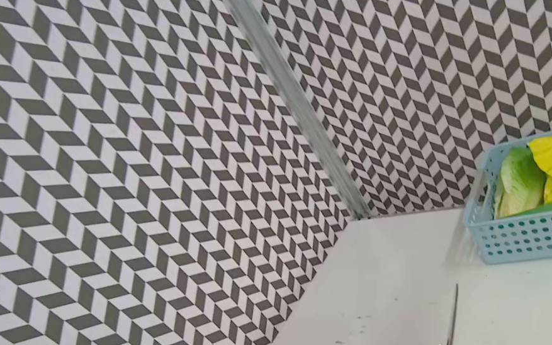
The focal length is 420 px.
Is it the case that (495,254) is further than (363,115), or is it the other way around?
(363,115)

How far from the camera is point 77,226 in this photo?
0.60m

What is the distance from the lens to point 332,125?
856mm

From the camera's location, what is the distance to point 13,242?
1.838 feet

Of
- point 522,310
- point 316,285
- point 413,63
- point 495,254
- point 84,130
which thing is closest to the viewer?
point 522,310

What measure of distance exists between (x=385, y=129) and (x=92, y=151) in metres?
0.46

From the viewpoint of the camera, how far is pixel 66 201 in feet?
1.97

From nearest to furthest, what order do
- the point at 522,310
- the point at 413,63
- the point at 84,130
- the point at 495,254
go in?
the point at 522,310, the point at 495,254, the point at 84,130, the point at 413,63

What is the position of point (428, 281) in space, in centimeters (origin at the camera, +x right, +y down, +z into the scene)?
(24.0, 15.6, 62.1)

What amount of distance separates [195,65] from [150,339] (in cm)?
38.7

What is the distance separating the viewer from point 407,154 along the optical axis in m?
0.80

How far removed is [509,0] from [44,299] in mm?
681

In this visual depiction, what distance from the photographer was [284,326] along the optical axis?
2.467 feet

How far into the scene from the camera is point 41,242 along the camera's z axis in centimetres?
57.5

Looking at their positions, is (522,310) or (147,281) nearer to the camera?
(522,310)

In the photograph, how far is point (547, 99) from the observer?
600mm

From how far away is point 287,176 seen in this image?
32.70 inches

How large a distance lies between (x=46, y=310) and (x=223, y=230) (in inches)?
9.96

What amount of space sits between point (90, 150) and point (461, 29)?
522mm

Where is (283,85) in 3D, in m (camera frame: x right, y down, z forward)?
(0.027, -0.139, 0.844)

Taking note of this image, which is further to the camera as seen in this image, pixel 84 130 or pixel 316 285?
pixel 316 285

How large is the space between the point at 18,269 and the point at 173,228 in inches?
7.19

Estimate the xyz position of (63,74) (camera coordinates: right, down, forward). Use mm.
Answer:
(-234, -94, 631)
